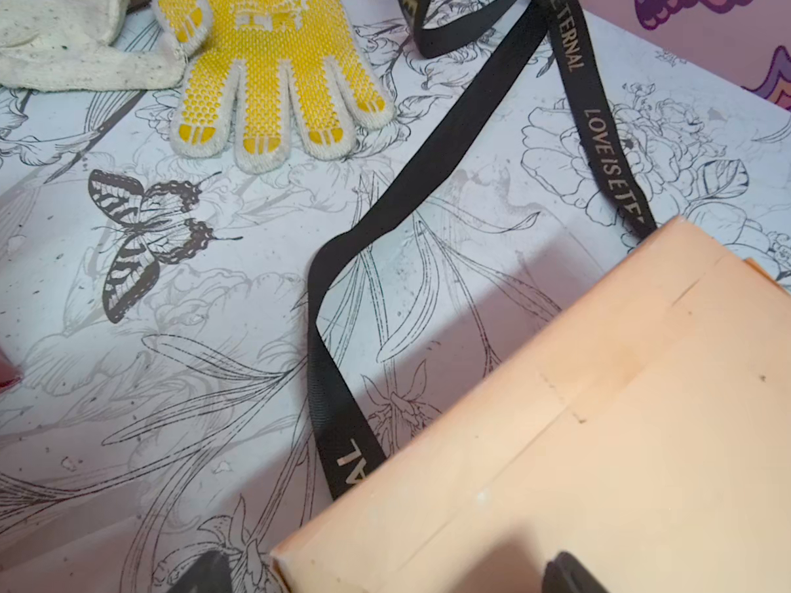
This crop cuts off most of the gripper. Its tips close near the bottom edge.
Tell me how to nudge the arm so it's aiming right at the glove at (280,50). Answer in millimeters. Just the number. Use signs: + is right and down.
-68, -108
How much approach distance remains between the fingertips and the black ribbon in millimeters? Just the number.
80
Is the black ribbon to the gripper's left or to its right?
left
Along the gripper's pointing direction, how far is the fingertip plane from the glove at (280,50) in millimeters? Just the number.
263
